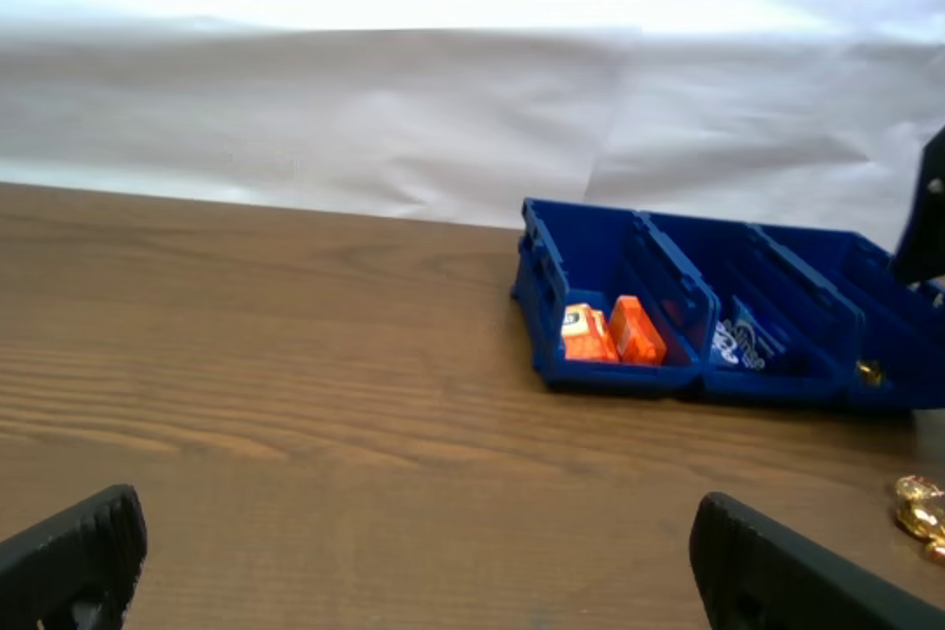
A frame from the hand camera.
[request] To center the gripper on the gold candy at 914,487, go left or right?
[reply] right
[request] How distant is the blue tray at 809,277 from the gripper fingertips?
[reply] about 42.5 centimeters
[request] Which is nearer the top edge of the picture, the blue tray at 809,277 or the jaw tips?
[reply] the blue tray at 809,277
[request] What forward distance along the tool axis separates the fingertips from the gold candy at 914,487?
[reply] about 20.3 centimeters
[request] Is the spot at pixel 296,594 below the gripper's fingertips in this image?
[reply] yes
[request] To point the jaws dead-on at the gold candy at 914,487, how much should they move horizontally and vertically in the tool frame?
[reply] 29.0 centimeters to the right, 16.6 centimeters down
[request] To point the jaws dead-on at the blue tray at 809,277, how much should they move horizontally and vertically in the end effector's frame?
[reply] 26.8 centimeters to the right, 8.1 centimeters down
